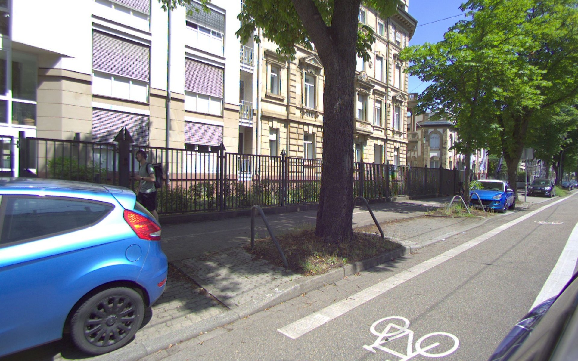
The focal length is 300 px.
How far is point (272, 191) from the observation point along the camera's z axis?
36.1 ft

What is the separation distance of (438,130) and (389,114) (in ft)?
49.0

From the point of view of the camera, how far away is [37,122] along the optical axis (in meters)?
11.0

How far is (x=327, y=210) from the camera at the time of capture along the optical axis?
5.86 m

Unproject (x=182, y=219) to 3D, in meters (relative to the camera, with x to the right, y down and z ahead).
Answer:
(-2.78, 1.10, 8.06)

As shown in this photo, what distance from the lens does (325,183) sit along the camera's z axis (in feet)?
19.5

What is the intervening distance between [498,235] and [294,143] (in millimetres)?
12742

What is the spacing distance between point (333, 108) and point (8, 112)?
47.4 feet

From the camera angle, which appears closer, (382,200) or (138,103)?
(138,103)

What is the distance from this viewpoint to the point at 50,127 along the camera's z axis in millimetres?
10985

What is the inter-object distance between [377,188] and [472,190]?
4341 millimetres

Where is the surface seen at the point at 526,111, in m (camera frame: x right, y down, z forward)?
(13.73, -3.60, 16.97)

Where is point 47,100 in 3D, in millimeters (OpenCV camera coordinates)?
(-8736, -2691, 10985)

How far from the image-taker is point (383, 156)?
2721 cm

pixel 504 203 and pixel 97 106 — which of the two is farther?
pixel 504 203

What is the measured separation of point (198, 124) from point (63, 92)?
214 inches

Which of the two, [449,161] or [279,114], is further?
[449,161]

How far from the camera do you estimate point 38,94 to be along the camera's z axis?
431 inches

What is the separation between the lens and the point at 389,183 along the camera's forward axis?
52.9 feet

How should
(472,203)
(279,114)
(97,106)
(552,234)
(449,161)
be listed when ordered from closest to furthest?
(552,234) → (97,106) → (472,203) → (279,114) → (449,161)

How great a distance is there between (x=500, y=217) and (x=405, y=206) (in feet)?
11.6

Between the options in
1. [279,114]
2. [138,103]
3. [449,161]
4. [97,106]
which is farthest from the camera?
[449,161]

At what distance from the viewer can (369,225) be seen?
886 cm
